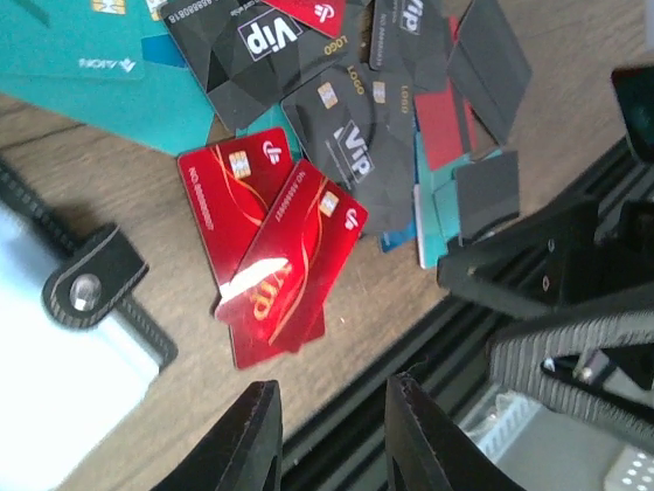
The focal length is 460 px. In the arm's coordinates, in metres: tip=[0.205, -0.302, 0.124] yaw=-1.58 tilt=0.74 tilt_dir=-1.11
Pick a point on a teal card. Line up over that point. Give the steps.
Teal card: pixel (44, 14)
Going straight down, the gripper lands at: (150, 297)
Offset right in the picture ≈ -0.031 m
Offset up in the picture ≈ 0.103 m
Picture right, in the arm's axes = (cos(yaw), sin(yaw)) = (cos(-1.58), sin(-1.58)) = (-0.009, -1.000)
Picture up, in the arm's axes = (-sin(yaw), cos(yaw)) = (1.000, -0.009)
Move = offset right * picture right + offset up * picture up = -0.031 * (-0.009, -1.000) + 0.103 * (1.000, -0.009) = (0.103, 0.030) m
New position = tip + move = (0.205, -0.302) + (0.103, 0.030) = (0.308, -0.272) m
Distance to move = sqrt(0.103^2 + 0.030^2) = 0.107 m
Lined up to begin with (within 0.02 m)? 0.107 >= 0.02, so no
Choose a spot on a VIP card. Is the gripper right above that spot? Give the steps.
VIP card: pixel (248, 52)
Going straight down, the gripper lands at: (150, 297)
Offset right in the picture ≈ 0.044 m
Offset up in the picture ≈ 0.102 m
Picture right, in the arm's axes = (cos(yaw), sin(yaw)) = (cos(-1.58), sin(-1.58)) = (-0.009, -1.000)
Picture up, in the arm's axes = (-sin(yaw), cos(yaw)) = (1.000, -0.009)
Move = offset right * picture right + offset up * picture up = 0.044 * (-0.009, -1.000) + 0.102 * (1.000, -0.009) = (0.102, -0.045) m
New position = tip + move = (0.205, -0.302) + (0.102, -0.045) = (0.307, -0.347) m
Distance to move = sqrt(0.102^2 + (-0.045)^2) = 0.111 m
Lined up (within 0.02 m)? 0.111 >= 0.02, so no
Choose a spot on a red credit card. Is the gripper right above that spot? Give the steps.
Red credit card: pixel (307, 236)
Going straight down, the gripper lands at: (150, 297)
Offset right in the picture ≈ 0.076 m
Offset up in the picture ≈ 0.019 m
Picture right, in the arm's axes = (cos(yaw), sin(yaw)) = (cos(-1.58), sin(-1.58)) = (-0.009, -1.000)
Picture up, in the arm's axes = (-sin(yaw), cos(yaw)) = (1.000, -0.009)
Move = offset right * picture right + offset up * picture up = 0.076 * (-0.009, -1.000) + 0.019 * (1.000, -0.009) = (0.018, -0.076) m
New position = tip + move = (0.205, -0.302) + (0.018, -0.076) = (0.223, -0.378) m
Distance to move = sqrt(0.018^2 + (-0.076)^2) = 0.078 m
Lined up (within 0.02 m)? 0.078 >= 0.02, so no
